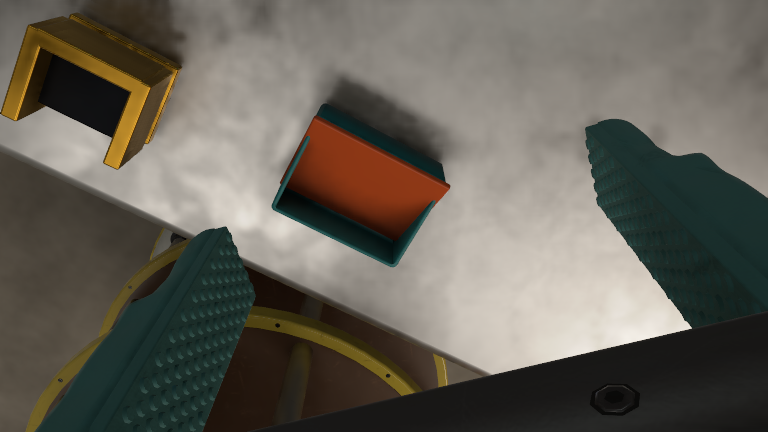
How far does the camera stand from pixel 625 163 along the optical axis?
5.70 inches

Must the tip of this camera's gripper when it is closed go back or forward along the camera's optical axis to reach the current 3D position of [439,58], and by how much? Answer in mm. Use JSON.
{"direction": "forward", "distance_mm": 411}

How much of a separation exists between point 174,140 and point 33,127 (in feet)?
0.438

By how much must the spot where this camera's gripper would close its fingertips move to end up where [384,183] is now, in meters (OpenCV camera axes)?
(-0.007, -0.029, 0.412)

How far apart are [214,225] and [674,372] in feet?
2.072

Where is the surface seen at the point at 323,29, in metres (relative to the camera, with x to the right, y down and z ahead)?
(-0.054, -0.166, 0.588)

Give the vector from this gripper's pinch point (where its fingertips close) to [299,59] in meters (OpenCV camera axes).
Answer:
(-0.084, -0.142, 0.413)

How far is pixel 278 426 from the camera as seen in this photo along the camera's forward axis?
7.8cm

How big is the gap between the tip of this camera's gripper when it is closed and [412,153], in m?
0.431

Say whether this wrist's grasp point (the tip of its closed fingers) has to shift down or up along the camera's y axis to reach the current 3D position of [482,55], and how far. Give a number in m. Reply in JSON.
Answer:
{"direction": "up", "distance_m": 0.144}

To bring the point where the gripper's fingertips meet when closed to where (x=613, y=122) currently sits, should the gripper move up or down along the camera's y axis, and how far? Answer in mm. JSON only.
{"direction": "up", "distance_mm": 24}

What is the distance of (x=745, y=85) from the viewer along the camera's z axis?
1.974 feet

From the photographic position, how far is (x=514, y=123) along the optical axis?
2.031ft

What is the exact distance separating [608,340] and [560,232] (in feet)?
0.469

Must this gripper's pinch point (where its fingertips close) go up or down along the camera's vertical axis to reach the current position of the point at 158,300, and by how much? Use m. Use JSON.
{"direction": "down", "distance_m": 0.019}

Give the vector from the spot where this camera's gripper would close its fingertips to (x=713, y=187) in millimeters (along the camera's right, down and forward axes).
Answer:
(53, -5, -64)

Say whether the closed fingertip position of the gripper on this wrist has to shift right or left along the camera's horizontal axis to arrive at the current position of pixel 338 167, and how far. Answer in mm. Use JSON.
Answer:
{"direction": "left", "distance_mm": 49}

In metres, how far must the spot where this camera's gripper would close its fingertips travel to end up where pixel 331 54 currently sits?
0.439

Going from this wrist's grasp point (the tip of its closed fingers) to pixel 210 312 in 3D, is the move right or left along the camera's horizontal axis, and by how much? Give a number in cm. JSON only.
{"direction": "left", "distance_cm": 5.0}

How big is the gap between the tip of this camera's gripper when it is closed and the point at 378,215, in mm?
449
